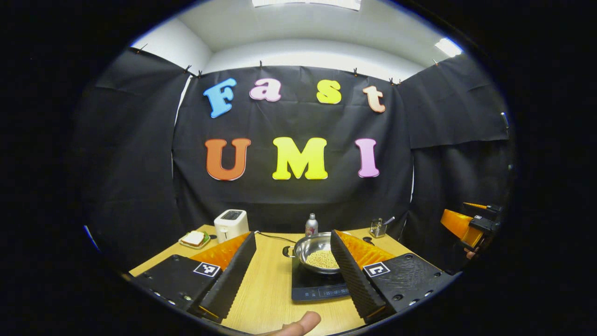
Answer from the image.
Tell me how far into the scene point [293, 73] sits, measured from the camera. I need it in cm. About 99 cm from the camera.
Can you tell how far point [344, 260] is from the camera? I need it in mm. Its depth is about 91 mm.
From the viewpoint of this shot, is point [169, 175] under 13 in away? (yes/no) No
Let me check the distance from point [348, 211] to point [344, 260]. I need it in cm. It comes to 92 cm.
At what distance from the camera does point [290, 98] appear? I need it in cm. Approximately 98 cm.
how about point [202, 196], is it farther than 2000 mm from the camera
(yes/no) No
